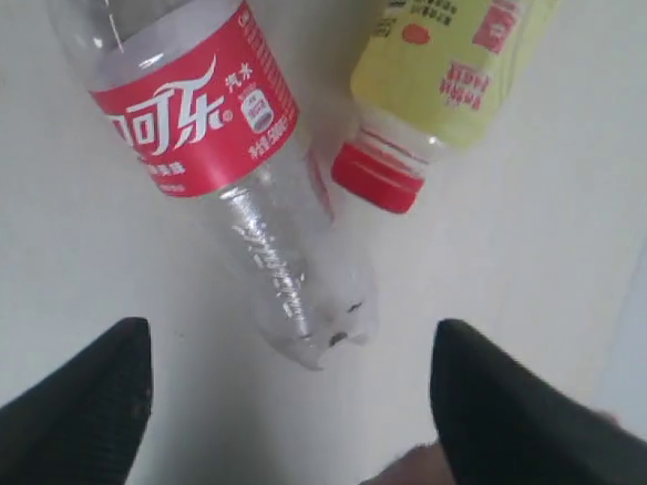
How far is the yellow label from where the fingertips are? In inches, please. ~5.9 inches
